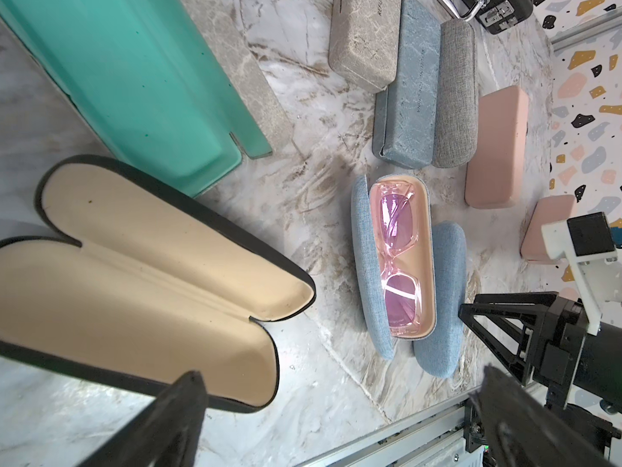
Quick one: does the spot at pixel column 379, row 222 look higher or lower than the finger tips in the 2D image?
higher
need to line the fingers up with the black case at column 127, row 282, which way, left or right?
left
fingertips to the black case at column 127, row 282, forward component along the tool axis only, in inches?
approx. 3.0 inches
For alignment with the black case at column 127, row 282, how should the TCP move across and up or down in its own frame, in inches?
left 5.1 inches, then down 0.8 inches
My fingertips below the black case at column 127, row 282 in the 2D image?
yes
